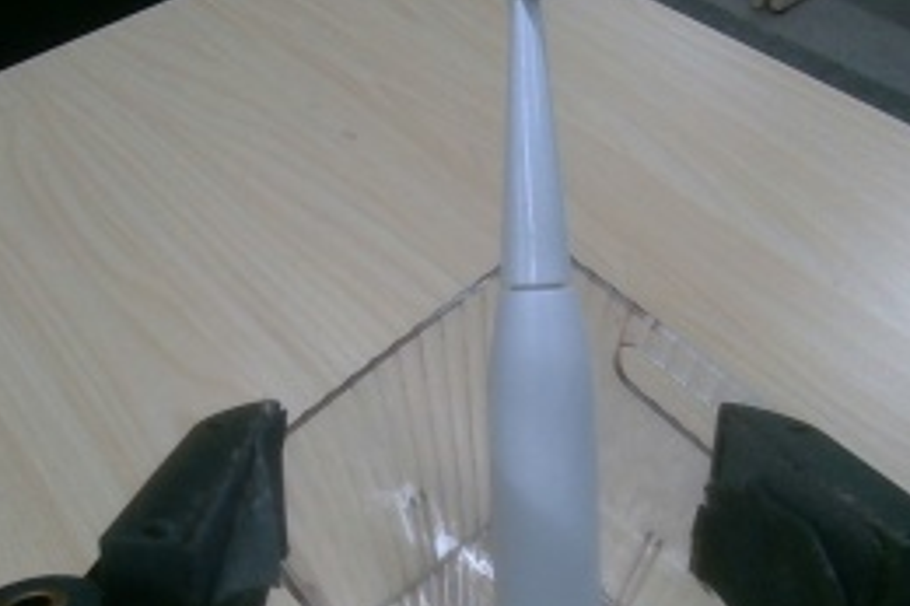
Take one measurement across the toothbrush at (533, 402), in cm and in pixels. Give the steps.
Physical size ≈ 2.2 cm
Edge pixels: (491, 405), (593, 400)
Apparent size = sqrt((593 - 491)^2 + (405 - 400)^2) = 102 px
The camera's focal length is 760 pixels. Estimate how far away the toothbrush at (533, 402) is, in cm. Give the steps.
Depth = focal length * physical size / apparent size = 760 * 2.2 / 102 = 16.4 cm
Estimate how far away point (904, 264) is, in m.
0.316
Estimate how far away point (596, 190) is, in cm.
35.2
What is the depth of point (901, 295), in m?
0.307
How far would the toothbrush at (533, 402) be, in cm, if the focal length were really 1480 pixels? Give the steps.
Depth = focal length * physical size / apparent size = 1480 * 2.2 / 102 = 31.9 cm
